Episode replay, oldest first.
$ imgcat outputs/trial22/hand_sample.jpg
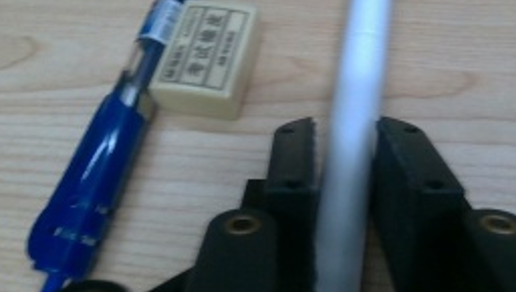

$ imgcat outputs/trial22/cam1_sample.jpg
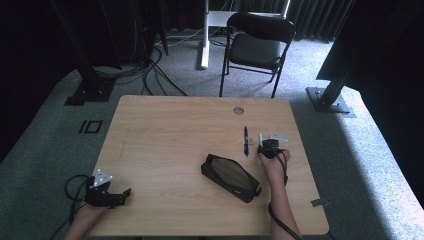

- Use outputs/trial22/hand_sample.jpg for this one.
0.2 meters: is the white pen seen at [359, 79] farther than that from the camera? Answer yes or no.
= No
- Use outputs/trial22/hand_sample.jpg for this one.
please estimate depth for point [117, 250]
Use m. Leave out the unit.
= 0.111
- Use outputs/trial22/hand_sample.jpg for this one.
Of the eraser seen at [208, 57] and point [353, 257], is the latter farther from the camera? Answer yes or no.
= No
